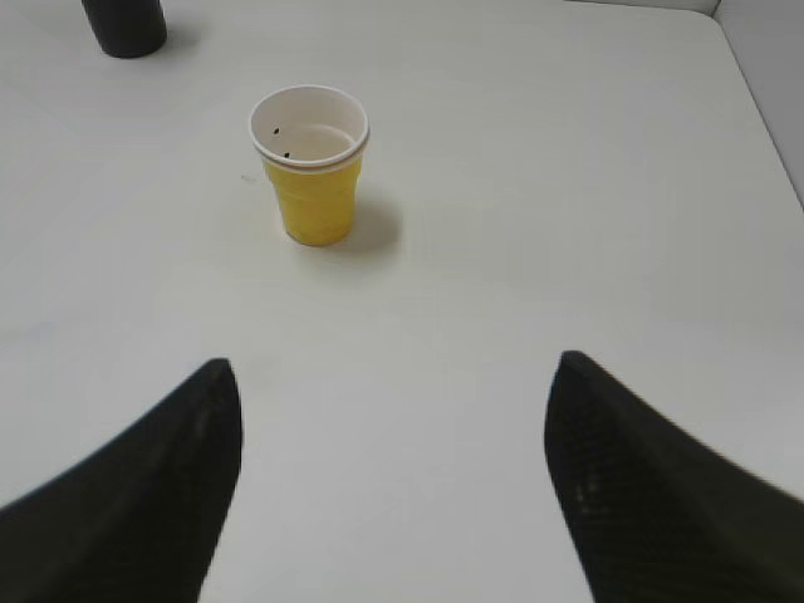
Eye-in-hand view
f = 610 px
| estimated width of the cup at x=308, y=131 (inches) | 2.3 |
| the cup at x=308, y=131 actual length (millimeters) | 94 |
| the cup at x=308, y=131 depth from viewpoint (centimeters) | 39.1 |
